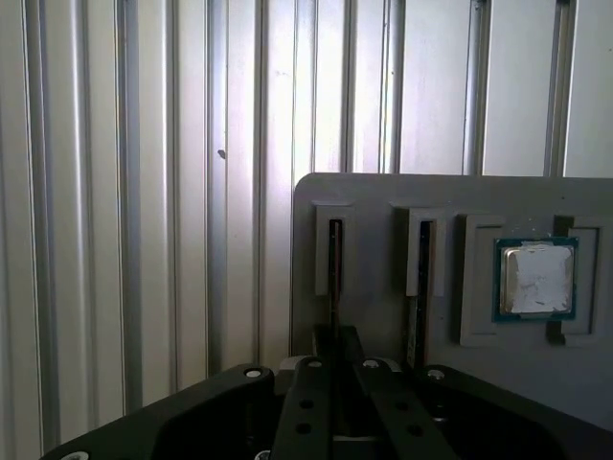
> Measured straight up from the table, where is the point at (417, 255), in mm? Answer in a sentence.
Relative to the table, the height of the point at (417, 255) is 28 mm.
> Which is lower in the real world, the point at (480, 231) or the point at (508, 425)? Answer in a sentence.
Of the point at (480, 231) and the point at (508, 425), the point at (480, 231) is lower.
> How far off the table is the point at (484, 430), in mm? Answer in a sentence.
Relative to the table, the height of the point at (484, 430) is 88 mm.
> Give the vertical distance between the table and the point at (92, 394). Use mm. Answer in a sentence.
Relative to the table, the height of the point at (92, 394) is 0 mm.
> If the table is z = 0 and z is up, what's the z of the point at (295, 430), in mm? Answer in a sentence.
Relative to the table, the height of the point at (295, 430) is 99 mm.
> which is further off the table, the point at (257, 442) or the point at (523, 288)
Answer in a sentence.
Of the point at (257, 442) and the point at (523, 288), the point at (257, 442) is higher.
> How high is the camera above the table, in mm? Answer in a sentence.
The lens's height over the table is 175 mm.
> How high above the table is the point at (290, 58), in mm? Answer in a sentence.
Relative to the table, the height of the point at (290, 58) is 0 mm.
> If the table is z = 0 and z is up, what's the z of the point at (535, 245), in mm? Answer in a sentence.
Relative to the table, the height of the point at (535, 245) is 20 mm.
